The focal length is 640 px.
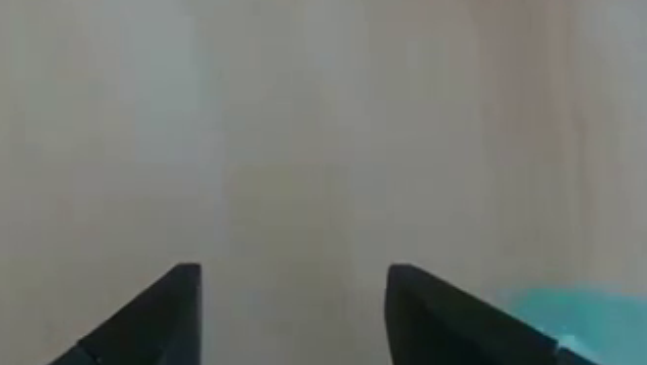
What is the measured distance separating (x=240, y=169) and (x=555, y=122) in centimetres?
6.4

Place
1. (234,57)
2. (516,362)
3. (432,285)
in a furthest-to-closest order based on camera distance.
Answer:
1. (234,57)
2. (432,285)
3. (516,362)

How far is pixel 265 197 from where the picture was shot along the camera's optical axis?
0.386 ft

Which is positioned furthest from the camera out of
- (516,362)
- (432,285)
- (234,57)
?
(234,57)

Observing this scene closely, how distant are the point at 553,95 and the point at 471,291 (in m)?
0.043

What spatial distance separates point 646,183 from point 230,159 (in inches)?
3.23

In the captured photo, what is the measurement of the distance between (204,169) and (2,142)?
38 mm

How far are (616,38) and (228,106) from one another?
0.266 ft

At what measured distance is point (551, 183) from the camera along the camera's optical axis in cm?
13.1

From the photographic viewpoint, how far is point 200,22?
12.0cm

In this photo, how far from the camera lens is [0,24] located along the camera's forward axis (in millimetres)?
110

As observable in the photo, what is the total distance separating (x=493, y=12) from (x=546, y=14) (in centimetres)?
1.1

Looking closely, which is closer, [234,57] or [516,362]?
[516,362]

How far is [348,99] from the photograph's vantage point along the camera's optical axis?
0.125 metres

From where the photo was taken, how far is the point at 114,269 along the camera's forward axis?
0.111 m

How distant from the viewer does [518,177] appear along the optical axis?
0.129 m

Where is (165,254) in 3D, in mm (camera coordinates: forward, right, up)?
(113, -29, -13)

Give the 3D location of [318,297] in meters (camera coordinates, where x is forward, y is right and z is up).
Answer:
(0.118, -0.001, -0.021)

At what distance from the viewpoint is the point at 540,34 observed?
136mm

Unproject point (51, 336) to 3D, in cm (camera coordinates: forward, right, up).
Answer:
(10.9, -5.0, -2.8)

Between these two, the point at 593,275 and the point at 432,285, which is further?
the point at 593,275

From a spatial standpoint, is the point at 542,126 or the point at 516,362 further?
the point at 542,126

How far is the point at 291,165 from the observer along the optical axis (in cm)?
12.0
